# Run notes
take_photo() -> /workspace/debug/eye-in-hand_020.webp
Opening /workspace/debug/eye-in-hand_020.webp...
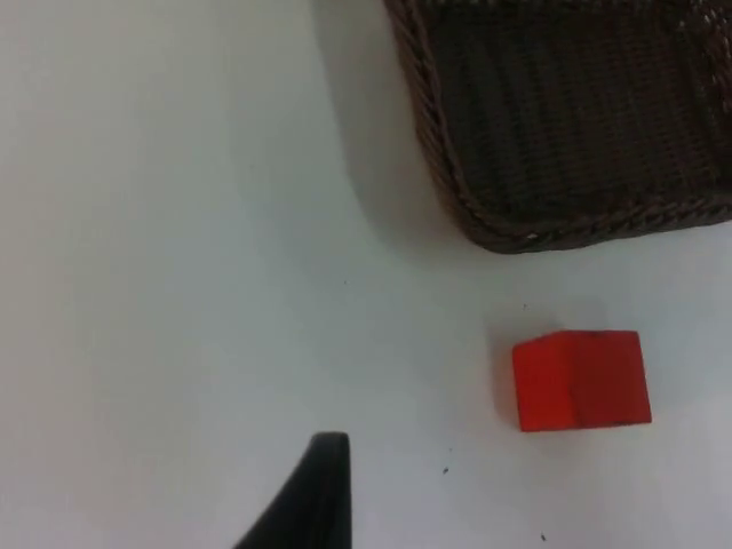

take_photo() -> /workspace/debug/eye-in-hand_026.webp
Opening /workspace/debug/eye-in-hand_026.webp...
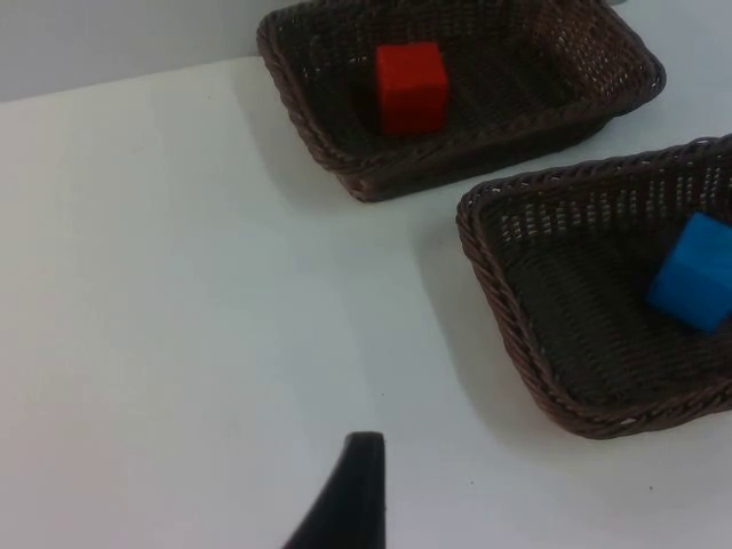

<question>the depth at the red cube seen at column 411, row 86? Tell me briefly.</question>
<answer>The red cube seen at column 411, row 86 lies at roughly 53.1 cm from the camera.</answer>
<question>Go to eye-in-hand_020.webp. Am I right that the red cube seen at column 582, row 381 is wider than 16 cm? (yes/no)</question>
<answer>no</answer>
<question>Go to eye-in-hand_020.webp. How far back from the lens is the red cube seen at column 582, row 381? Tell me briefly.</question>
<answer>From the lens, the red cube seen at column 582, row 381 is about 35.1 cm away.</answer>
